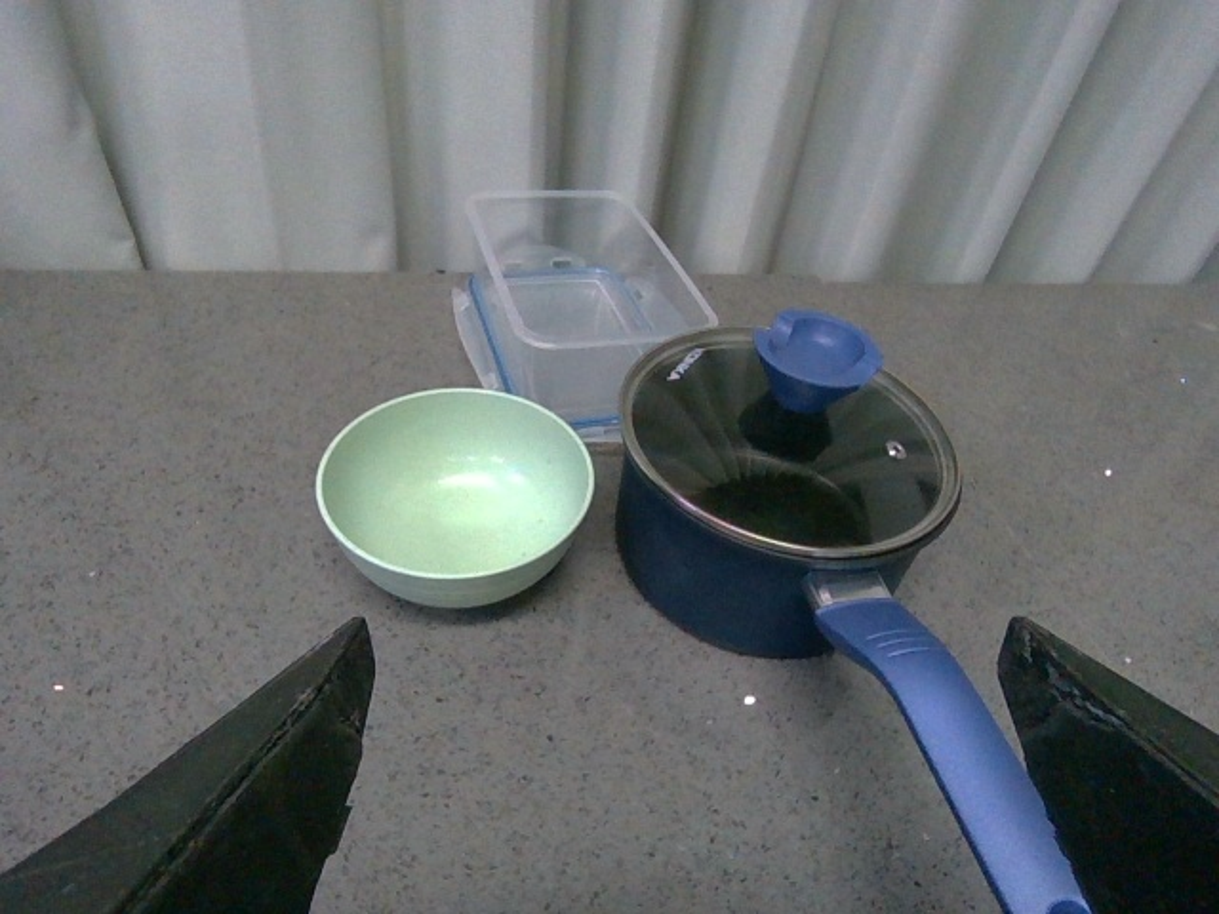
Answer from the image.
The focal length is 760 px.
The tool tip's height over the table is 22.9 cm.
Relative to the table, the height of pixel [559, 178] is 7.7 cm.
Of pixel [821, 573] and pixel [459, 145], pixel [459, 145] is higher.
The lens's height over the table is 31.0 cm.
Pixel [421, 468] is 2.6 cm above the table.
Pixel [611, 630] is 0.0 cm above the table.
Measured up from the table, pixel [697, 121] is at 12.7 cm.
